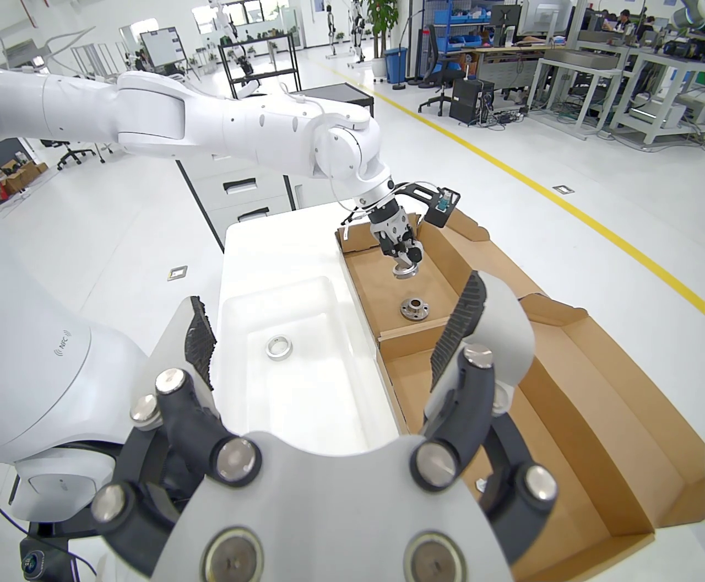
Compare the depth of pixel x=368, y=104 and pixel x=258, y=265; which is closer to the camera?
pixel x=258, y=265
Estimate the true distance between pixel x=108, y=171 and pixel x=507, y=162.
4.756 meters
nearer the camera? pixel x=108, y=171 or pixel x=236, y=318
pixel x=236, y=318
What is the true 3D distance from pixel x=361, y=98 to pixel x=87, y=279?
2.179 meters
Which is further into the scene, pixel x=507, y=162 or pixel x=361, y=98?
pixel x=507, y=162
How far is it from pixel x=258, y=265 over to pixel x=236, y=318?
0.166 meters
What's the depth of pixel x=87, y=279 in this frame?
1.840 meters
